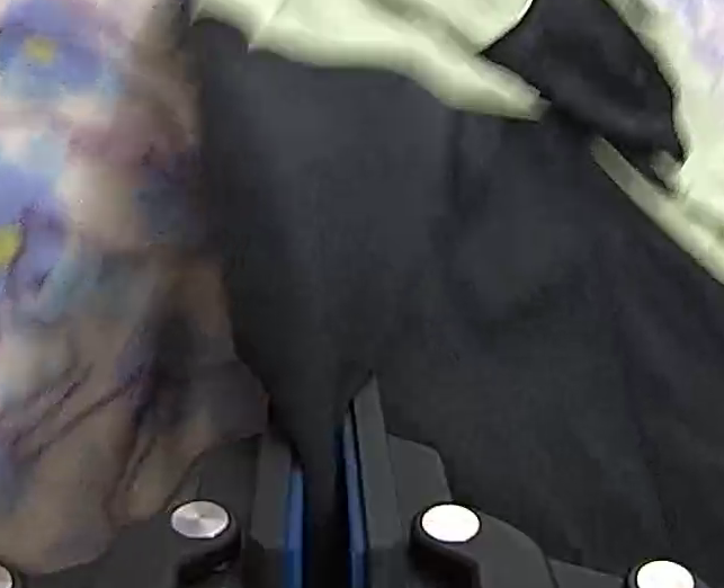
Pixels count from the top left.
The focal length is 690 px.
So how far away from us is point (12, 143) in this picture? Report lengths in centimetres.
21.9
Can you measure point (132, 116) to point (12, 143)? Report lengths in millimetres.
52
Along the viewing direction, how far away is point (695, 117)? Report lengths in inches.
22.8
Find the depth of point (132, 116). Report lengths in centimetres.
25.4
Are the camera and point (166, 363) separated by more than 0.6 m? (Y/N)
N
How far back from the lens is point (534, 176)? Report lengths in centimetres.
32.3
